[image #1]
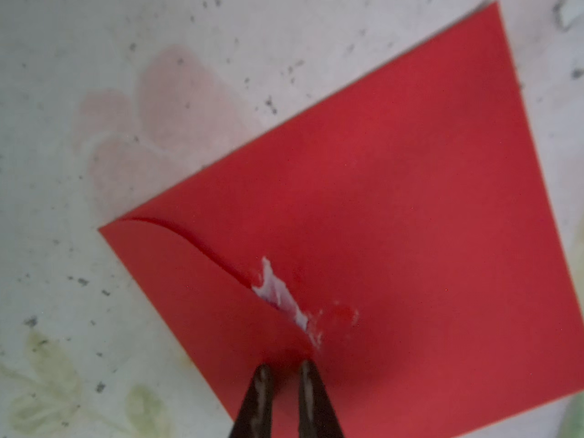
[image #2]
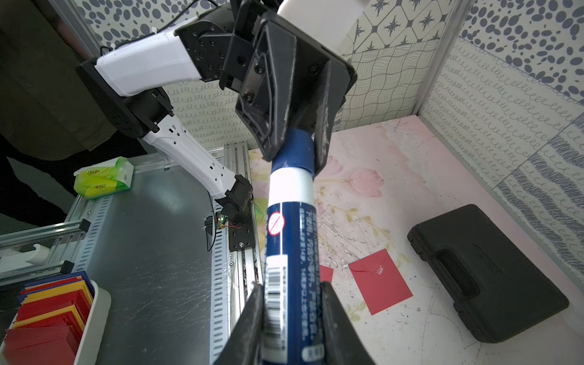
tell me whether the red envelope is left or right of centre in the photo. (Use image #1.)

right

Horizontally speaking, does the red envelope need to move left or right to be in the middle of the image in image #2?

left

